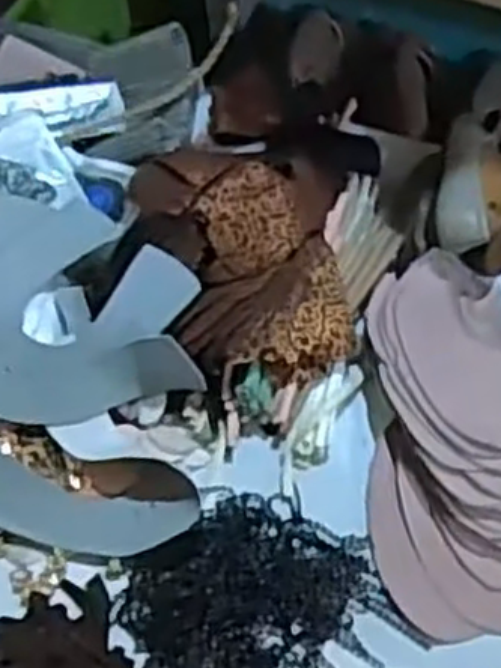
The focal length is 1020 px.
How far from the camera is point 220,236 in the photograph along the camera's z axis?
781mm

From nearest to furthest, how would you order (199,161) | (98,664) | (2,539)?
1. (98,664)
2. (2,539)
3. (199,161)

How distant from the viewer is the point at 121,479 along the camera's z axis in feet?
2.392

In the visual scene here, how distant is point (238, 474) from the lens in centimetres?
73.9

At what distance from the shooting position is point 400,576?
69.2cm

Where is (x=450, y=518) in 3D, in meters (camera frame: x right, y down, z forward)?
(0.140, 0.129, 0.702)

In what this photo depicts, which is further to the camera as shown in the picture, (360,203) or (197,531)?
(360,203)

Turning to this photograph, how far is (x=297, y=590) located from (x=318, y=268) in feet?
0.791

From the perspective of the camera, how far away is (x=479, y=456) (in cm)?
69.9

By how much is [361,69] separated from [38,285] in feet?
1.436

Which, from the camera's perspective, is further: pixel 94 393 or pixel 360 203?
pixel 360 203

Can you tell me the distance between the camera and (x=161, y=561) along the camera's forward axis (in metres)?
0.695

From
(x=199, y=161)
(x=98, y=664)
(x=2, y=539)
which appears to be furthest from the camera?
(x=199, y=161)

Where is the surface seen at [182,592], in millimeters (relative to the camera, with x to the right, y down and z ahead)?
(-45, 171, 676)

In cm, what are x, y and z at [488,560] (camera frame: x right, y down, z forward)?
(16.5, 15.7, 69.1)

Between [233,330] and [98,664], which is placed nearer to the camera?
[98,664]

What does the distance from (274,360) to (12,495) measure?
207 millimetres

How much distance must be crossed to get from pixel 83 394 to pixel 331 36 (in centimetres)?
52.4

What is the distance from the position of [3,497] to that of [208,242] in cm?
23.7

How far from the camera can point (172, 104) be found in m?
0.854

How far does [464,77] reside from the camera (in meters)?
1.031

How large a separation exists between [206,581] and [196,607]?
18mm

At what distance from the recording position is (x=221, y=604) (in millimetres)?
662
